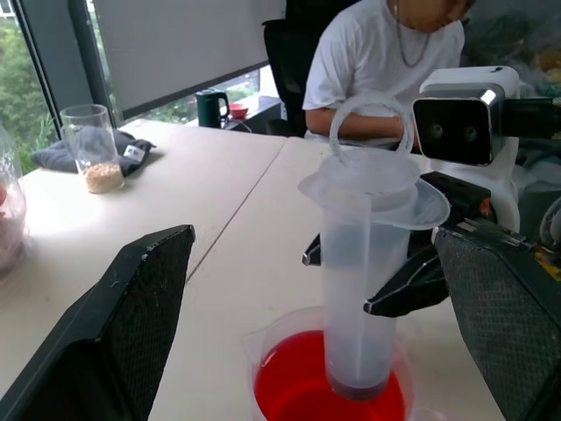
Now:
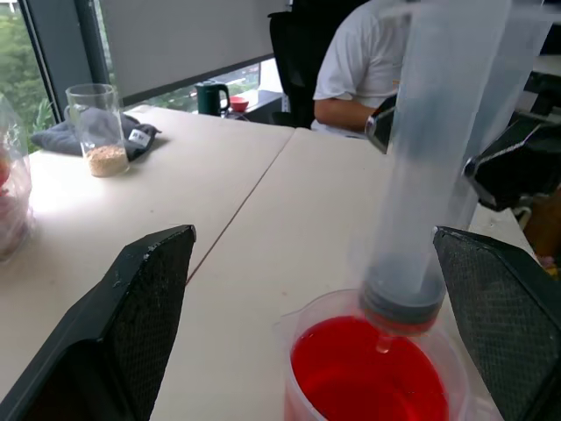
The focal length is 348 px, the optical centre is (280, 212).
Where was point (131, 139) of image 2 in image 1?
[125, 154]
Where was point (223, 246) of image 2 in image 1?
[211, 261]
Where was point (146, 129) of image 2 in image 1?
[141, 144]
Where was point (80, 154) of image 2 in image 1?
[76, 172]
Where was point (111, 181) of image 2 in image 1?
[106, 197]
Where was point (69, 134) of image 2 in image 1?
[66, 152]
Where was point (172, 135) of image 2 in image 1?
[166, 149]
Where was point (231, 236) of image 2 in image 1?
[220, 250]
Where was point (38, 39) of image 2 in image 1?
[37, 56]
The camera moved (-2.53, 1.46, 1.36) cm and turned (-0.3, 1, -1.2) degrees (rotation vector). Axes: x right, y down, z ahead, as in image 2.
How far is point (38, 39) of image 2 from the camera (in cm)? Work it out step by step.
Match in image 1: (37, 56)
Lens distortion: small
Corrected for the turn = (37, 56) rotated by (0.3, -1, 1.2) degrees = (31, 47)
Shift in y = 47 - 39 = 8 px, too small to triangulate
Depth ≈ 83.4 cm
